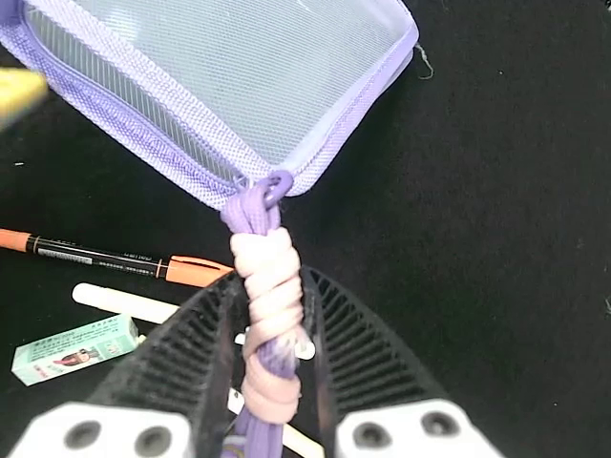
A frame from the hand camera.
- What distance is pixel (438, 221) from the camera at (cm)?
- 29.4cm
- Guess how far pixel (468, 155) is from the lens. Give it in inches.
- 11.9in
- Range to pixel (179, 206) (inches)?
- 10.3in
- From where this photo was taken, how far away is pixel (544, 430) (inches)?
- 11.7in
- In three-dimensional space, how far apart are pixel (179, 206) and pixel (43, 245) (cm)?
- 7.5cm
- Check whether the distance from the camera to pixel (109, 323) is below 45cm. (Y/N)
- Y
